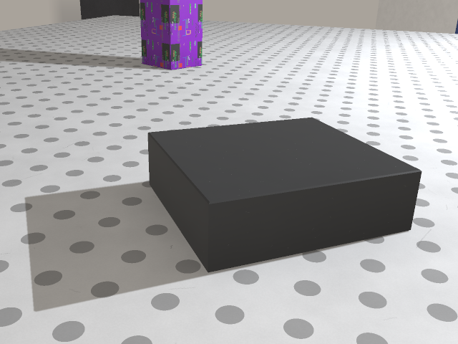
The Euclidean distance from the surface at 346,195 to the surface at 241,299 measures 8.5 centimeters.
The Euclidean distance from the surface at 426,72 to the box located at 277,189 measures 68.4 centimeters.
The Euclidean distance from the surface at 129,303 to the surface at 101,274 measures 3.0 centimeters.
The Euclidean distance from the surface at 28,135 to the surface at 200,31 measures 42.7 centimeters.
The photo places the surface at 28,135 at a depth of 45.4 centimeters.
The photo places the box located at 277,189 at a depth of 25.5 centimeters.
From the viewpoint of this photo, the surface at 241,299 is 23.3 centimeters away.
